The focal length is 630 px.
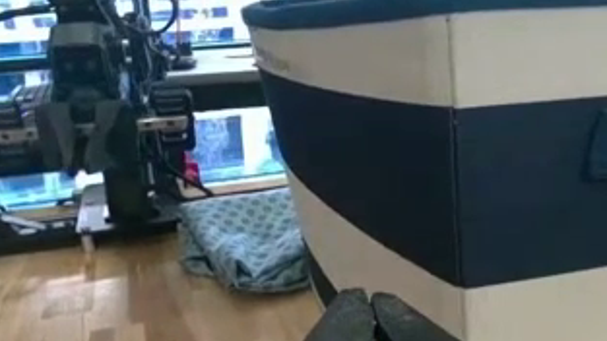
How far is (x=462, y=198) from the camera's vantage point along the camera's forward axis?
0.209 meters

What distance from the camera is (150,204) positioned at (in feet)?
2.446

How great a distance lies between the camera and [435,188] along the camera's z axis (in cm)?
21.8

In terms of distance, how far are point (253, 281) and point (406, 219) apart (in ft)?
1.115

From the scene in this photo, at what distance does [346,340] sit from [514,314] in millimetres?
162

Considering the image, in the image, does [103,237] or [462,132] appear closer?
[462,132]

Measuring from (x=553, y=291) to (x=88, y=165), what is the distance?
424 mm

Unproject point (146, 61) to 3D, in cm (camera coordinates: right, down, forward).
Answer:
(-16.6, -11.6, 68.5)

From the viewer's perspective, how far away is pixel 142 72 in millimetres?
683

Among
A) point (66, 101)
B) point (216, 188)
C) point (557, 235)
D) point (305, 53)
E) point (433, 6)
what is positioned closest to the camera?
point (433, 6)

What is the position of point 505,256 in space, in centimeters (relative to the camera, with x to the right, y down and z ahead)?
(7.1, 3.0, 21.8)

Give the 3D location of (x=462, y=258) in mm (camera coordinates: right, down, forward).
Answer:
(55, 31, 217)

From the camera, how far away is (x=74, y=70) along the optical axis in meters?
0.566

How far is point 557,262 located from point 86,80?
463 mm

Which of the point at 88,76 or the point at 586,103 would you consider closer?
the point at 586,103

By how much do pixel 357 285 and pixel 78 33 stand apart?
1.177ft

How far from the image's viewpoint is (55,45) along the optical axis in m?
0.557

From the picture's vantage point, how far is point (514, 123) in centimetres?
20.1

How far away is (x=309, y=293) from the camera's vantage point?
0.575 m

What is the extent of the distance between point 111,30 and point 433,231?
437 millimetres

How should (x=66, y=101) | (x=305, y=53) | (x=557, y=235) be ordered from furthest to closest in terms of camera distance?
(x=66, y=101) > (x=305, y=53) > (x=557, y=235)

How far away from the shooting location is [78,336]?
1.718 feet

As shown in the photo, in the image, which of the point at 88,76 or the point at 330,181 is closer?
the point at 330,181
